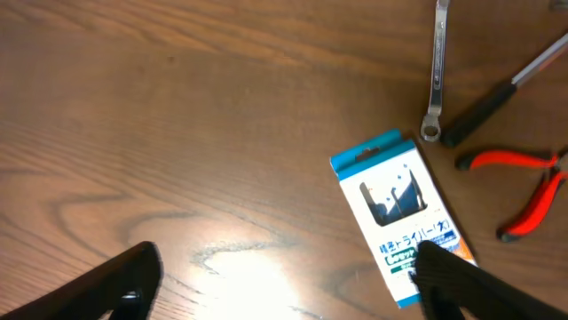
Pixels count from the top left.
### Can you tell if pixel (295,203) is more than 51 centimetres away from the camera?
no

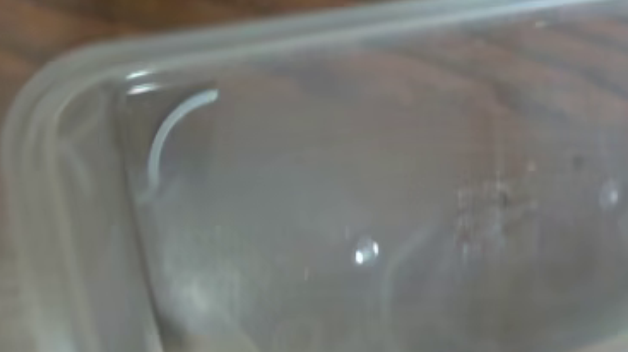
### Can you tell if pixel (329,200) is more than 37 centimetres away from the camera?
no

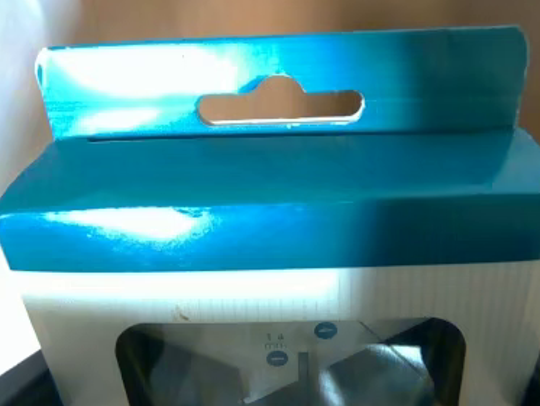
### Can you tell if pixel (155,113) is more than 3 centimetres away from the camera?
yes

